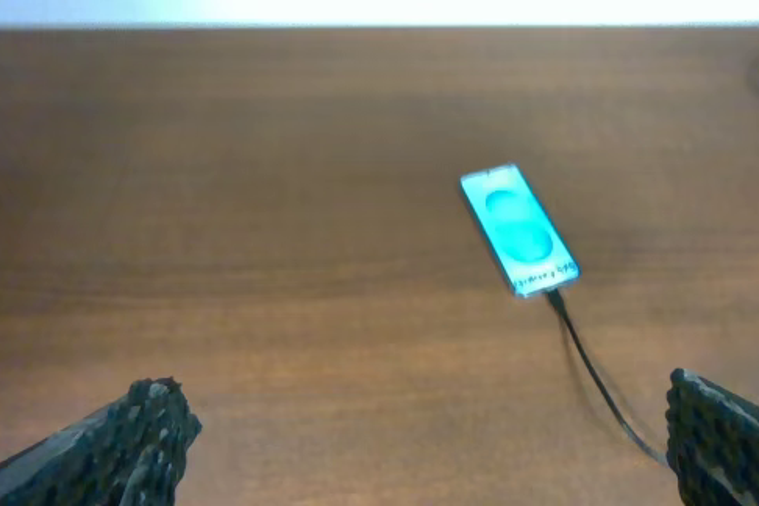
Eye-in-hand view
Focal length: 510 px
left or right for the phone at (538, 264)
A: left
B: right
B: right

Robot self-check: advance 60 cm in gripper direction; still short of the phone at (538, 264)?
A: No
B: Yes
A: No

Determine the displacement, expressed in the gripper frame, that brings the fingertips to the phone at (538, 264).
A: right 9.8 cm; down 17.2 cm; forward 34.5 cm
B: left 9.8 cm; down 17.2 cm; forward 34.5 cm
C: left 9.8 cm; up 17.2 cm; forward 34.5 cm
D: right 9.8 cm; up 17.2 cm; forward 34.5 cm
A: right 9.8 cm; down 17.2 cm; forward 34.5 cm

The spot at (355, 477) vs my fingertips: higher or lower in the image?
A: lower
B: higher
A: lower

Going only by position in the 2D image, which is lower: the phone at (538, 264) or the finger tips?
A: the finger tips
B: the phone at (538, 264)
A: the finger tips

